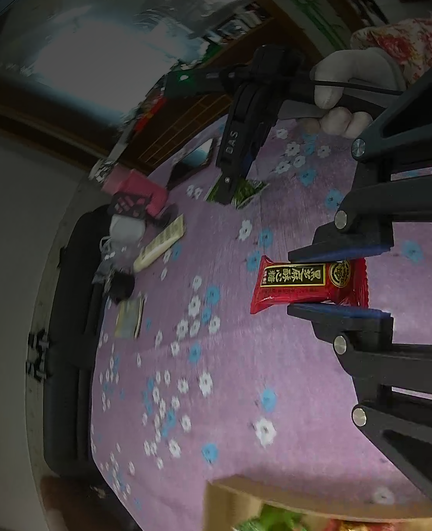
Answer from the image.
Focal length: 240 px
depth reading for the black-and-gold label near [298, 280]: 105 mm
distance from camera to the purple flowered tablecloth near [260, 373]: 204 mm
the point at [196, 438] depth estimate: 224 mm
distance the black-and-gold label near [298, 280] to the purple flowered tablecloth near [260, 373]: 137 mm
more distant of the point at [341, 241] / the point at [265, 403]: the point at [265, 403]
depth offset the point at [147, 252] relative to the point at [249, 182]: 183 mm
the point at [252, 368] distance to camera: 213 mm
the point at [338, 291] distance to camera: 93 mm
